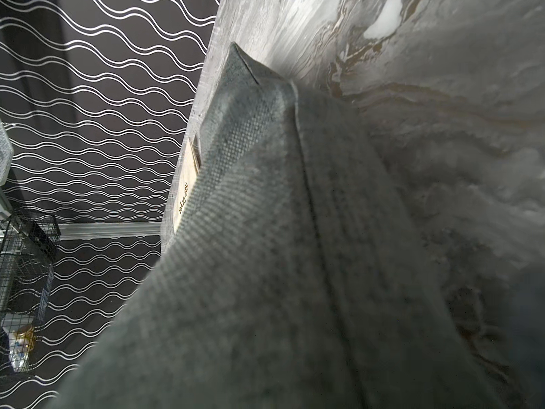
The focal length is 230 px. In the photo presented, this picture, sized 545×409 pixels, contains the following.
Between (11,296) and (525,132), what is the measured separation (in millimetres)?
992

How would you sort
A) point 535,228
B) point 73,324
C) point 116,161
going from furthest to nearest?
point 73,324 → point 116,161 → point 535,228

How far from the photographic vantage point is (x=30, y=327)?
51.1cm

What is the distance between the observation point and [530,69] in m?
0.078

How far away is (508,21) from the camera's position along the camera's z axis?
8.2 cm

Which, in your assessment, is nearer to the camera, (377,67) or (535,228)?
(535,228)

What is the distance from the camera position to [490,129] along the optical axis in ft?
0.283

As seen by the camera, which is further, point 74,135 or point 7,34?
point 74,135

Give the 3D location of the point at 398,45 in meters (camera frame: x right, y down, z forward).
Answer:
(0.064, -0.075, 0.115)

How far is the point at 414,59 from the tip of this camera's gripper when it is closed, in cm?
13.3

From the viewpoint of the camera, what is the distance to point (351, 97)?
5.45 inches

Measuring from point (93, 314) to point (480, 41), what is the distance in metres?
0.926

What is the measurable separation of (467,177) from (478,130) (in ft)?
0.056

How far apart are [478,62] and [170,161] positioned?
2.186 feet

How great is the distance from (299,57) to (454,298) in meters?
0.177

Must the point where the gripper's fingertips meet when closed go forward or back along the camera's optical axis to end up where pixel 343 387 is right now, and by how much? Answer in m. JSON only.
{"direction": "back", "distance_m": 0.046}

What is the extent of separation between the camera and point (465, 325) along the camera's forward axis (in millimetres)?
92

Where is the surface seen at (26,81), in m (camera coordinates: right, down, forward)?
(-0.452, -0.211, 0.407)

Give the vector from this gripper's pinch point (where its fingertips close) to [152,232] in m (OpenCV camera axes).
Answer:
(-0.460, 0.051, 0.773)

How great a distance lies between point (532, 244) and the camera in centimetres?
7.7

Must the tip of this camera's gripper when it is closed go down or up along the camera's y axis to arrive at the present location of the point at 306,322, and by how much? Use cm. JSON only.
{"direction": "up", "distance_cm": 2.3}

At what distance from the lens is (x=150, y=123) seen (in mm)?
536

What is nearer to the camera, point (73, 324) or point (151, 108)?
point (151, 108)

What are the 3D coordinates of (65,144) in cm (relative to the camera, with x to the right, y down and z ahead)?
(-48.6, -13.1, 52.5)

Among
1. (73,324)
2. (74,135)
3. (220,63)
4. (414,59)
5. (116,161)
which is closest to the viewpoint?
(414,59)

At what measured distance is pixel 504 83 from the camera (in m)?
0.083

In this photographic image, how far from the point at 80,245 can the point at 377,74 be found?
95.4cm
